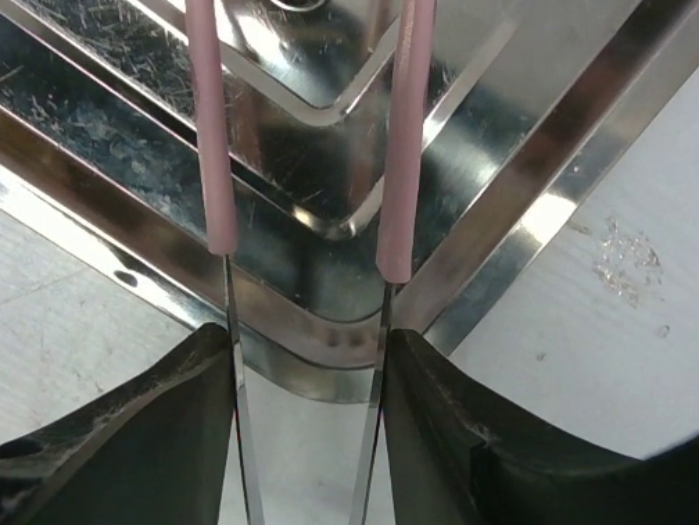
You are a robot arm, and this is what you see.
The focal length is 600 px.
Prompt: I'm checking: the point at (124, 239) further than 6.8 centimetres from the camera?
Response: Yes.

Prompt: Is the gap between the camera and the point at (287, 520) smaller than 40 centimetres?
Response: Yes.

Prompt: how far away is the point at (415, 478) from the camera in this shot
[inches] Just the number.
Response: 3.9

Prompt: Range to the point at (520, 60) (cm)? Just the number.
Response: 16.3

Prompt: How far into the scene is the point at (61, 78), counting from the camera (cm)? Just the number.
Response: 15.4

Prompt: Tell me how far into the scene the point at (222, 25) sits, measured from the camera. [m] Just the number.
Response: 0.154

